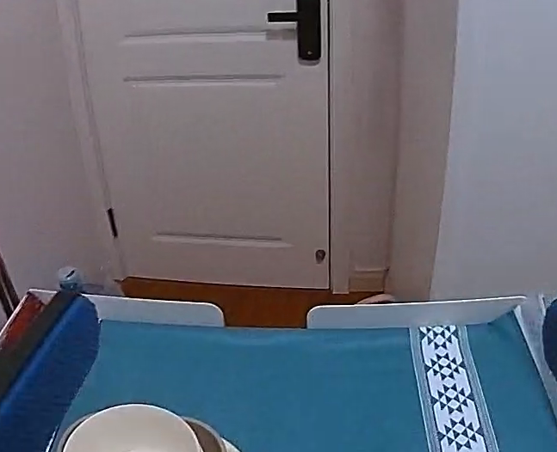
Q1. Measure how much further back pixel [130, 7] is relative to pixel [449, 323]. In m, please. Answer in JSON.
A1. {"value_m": 0.81}

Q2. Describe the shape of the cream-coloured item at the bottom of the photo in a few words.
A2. Round, like a bowl

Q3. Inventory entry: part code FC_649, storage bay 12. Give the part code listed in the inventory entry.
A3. The part code is FC_649.

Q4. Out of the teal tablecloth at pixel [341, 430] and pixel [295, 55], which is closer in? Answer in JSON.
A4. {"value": "teal tablecloth at pixel [341, 430]"}

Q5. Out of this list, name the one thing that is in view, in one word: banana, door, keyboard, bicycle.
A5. Door

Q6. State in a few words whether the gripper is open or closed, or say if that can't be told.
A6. Can't tell for sure

